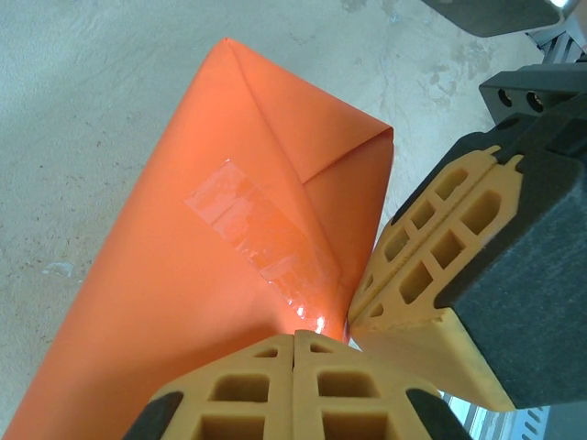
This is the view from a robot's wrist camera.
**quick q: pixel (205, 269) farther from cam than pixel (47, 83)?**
No

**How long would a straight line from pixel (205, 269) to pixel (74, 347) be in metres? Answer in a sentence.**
Pixel (205, 269) and pixel (74, 347) sit about 0.032 m from each other.

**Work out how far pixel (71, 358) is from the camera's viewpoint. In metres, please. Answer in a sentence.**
Relative to the camera, pixel (71, 358) sits at a depth of 0.074 m.

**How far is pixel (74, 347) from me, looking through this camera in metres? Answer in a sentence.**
Relative to the camera, pixel (74, 347) sits at a depth of 0.075 m.

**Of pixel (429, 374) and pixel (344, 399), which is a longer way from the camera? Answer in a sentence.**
As for pixel (429, 374) and pixel (344, 399), the farther away is pixel (429, 374).

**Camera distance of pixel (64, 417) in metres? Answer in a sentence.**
Seen from the camera, pixel (64, 417) lies at a depth of 0.071 m.

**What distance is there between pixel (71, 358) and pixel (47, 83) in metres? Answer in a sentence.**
From pixel (71, 358) to pixel (47, 83) it is 0.220 m.

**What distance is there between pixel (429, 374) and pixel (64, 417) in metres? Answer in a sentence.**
distance from pixel (429, 374) to pixel (64, 417) is roughly 0.084 m

